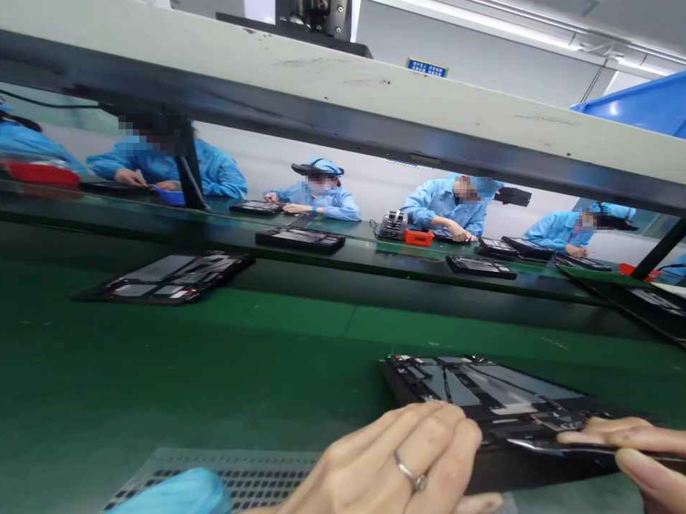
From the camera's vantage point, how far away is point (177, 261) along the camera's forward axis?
66.4 centimetres

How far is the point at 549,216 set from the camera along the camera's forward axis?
1097 mm

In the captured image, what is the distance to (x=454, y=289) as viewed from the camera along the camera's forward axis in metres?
1.137

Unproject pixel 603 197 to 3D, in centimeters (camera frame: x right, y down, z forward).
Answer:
(95.6, -30.6, 59.4)

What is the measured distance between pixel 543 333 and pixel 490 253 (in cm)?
57.5

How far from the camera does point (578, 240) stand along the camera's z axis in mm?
1126

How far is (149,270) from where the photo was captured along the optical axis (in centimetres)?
61.6

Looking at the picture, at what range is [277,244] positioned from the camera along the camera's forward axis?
0.835m

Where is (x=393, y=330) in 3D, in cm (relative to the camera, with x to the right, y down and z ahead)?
(9.3, 18.3, 41.9)

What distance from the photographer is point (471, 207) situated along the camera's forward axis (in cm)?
125.2

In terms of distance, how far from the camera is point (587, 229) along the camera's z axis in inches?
43.65

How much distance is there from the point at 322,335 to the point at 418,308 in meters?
0.911

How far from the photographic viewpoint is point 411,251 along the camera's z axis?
994 millimetres

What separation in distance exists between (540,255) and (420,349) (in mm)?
1006

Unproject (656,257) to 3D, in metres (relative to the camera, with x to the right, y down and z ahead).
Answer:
(1.491, 0.000, 0.682)
